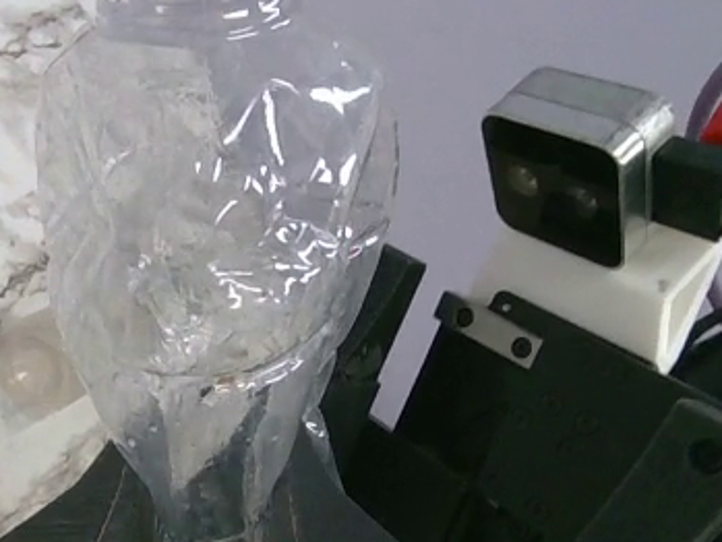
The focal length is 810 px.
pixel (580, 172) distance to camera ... 20.9 cm
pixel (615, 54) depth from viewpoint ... 71.4 cm
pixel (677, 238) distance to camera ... 21.6 cm
